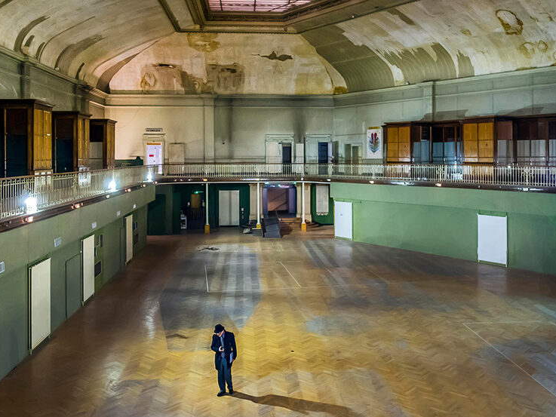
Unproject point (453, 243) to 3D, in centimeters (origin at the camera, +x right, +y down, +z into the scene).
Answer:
(797, 158, 2298)

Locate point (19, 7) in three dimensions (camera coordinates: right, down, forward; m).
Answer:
(-7.70, -5.99, 15.02)

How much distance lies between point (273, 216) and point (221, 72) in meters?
10.0

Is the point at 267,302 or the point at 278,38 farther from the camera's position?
the point at 278,38

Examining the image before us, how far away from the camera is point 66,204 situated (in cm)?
1290

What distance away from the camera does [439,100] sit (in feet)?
83.4

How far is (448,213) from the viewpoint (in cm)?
2315

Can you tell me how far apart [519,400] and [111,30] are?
1983 centimetres

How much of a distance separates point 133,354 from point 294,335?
3.88 m

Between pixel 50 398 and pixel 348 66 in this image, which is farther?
pixel 348 66

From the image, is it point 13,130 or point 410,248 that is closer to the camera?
point 13,130

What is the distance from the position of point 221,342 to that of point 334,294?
25.8ft

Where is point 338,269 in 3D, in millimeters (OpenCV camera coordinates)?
(2450, 2481, 20498)

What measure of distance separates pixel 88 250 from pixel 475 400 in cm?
1203

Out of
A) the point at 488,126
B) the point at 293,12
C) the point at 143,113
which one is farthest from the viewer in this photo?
the point at 143,113

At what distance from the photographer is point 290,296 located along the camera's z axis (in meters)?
16.4

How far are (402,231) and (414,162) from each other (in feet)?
11.5

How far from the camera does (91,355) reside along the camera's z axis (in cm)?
1138

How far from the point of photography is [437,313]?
47.5ft

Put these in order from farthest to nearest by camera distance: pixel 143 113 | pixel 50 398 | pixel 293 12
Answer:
pixel 143 113 > pixel 293 12 > pixel 50 398

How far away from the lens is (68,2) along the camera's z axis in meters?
16.3

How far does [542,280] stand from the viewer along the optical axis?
18368 millimetres

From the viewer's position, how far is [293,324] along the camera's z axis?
13554 mm
